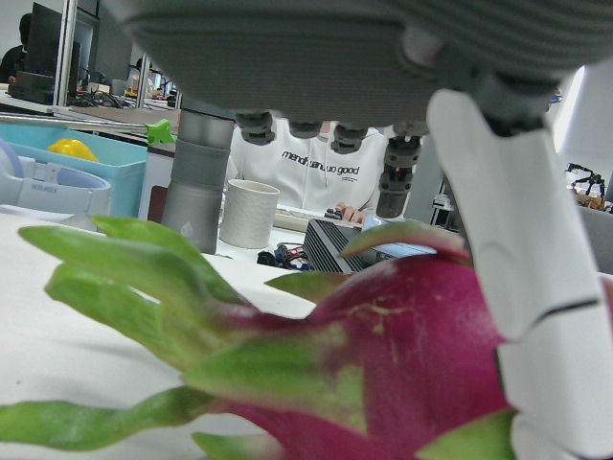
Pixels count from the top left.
between the surface at (146, 26) and the surface at (11, 118) which is further from camera
Answer:
surface at (11, 118)
which is deeper the surface at (456, 61) or the surface at (170, 160)
Answer:
surface at (170, 160)
Depth of the surface at (84, 287) from the viewer in inches?
Answer:
6.1
